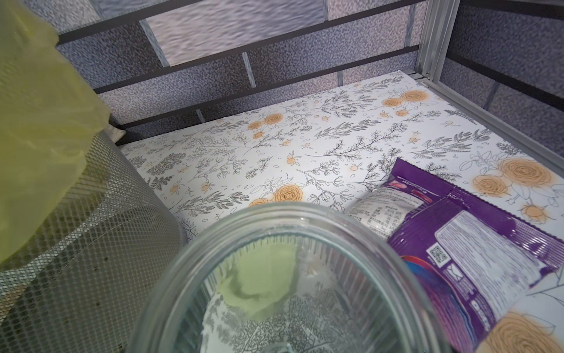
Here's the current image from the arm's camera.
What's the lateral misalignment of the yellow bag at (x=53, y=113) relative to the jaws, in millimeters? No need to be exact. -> Compared with the fingertips, the yellow bag sits off to the side by 135 mm left.
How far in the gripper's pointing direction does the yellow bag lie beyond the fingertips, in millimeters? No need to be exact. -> Only counting the approach direction, the yellow bag is forward of the fingertip plane by 54 mm.
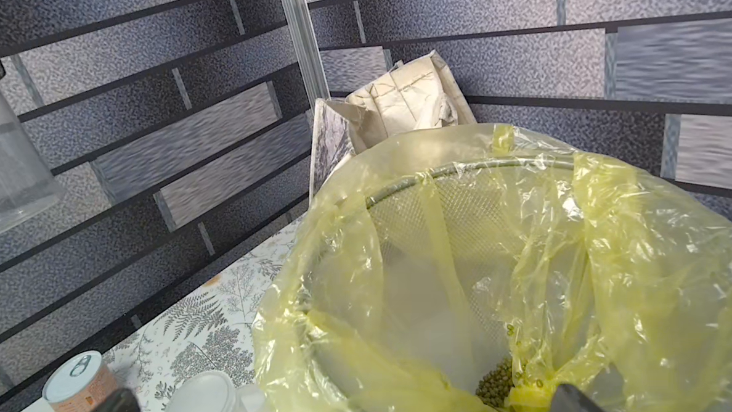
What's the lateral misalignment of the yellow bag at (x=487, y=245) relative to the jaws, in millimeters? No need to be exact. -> Compared with the fingertips, the yellow bag sits off to the side by 125 mm right.
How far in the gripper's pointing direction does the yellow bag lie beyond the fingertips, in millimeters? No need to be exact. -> Only counting the approach direction, the yellow bag is forward of the fingertip plane by 231 mm.
